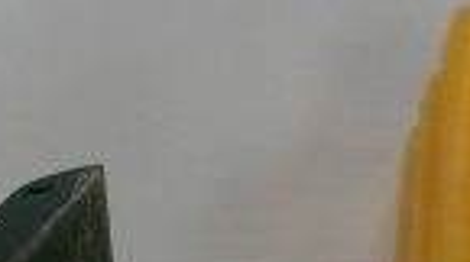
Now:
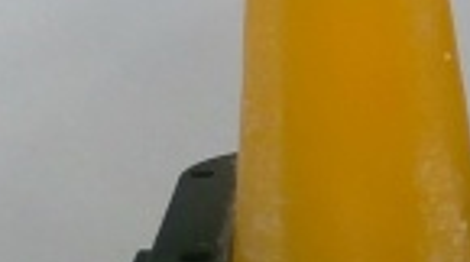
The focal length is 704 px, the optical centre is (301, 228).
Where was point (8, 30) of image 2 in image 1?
out of view
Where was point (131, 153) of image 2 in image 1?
out of view
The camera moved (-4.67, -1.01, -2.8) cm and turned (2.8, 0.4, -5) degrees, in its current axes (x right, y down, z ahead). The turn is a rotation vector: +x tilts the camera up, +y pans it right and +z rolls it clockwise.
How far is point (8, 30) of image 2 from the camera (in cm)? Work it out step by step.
Same point in image 1: out of view, so can't triangulate
Estimated depth ≈ 24.9 cm
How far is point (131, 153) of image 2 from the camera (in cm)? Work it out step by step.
Same point in image 1: out of view, so can't triangulate
Estimated depth ≈ 23.3 cm
